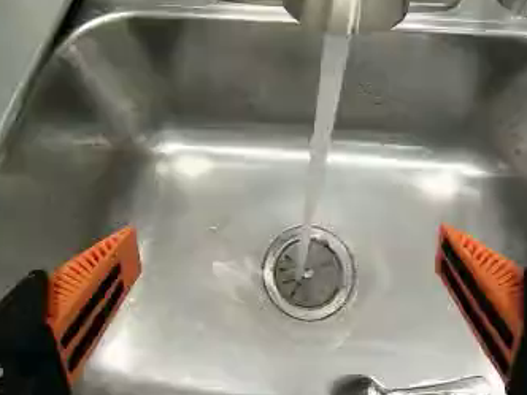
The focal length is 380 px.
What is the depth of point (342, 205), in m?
0.51
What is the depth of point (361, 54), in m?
0.40
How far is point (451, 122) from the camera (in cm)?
47.0
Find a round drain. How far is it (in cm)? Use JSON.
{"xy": [310, 299], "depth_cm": 46.8}
